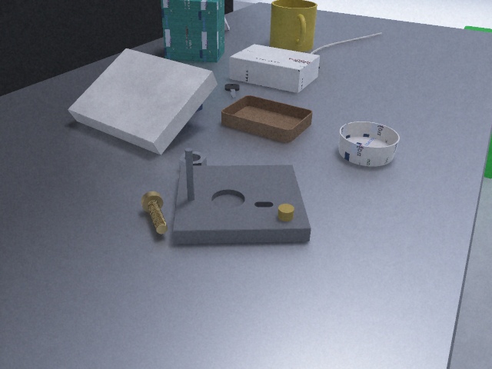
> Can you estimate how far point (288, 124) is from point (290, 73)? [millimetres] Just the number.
124
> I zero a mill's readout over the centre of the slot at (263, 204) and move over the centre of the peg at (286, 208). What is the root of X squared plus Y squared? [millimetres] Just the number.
26
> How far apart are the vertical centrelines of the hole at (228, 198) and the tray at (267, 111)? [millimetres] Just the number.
201
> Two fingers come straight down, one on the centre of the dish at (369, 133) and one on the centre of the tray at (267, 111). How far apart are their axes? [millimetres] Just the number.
135
